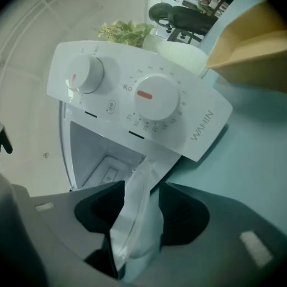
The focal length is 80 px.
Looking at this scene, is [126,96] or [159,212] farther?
[159,212]

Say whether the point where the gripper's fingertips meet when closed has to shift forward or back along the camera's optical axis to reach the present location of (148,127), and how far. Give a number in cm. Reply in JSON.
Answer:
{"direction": "back", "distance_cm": 2.5}

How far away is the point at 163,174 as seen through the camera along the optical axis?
152 mm

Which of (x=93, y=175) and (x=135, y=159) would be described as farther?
(x=135, y=159)

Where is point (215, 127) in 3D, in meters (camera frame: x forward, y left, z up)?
(0.073, -0.077, 0.016)

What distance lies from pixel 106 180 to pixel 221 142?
0.42 meters

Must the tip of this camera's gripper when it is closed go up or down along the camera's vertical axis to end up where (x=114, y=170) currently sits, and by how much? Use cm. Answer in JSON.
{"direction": "down", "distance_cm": 9.5}

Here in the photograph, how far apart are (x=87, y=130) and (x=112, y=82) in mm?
176

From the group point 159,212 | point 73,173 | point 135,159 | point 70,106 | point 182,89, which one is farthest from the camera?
point 135,159

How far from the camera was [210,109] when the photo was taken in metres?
0.07

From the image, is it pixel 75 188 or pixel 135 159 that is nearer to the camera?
pixel 75 188

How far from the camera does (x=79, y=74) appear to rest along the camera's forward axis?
0.05 m

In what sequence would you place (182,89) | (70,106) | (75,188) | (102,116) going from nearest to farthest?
(182,89), (102,116), (70,106), (75,188)

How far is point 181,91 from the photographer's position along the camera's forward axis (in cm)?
6.3

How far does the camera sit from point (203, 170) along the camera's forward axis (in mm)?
97

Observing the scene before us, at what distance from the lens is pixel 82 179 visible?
261 mm

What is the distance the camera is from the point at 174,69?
0.180 ft

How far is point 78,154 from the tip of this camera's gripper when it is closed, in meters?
0.18

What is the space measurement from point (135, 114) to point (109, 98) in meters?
0.03

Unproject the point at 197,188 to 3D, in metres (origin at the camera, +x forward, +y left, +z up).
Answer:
(0.092, -0.069, -0.058)

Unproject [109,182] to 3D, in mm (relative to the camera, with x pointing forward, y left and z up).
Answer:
(364, 158, -181)

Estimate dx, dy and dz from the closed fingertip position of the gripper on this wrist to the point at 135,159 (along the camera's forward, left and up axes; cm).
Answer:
(36.6, 3.4, -4.0)

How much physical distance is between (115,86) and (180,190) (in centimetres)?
11.0

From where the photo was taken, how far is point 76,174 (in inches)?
8.44

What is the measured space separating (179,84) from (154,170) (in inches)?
5.25

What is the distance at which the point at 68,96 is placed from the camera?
0.245 feet

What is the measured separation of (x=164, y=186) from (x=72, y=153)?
0.21 metres
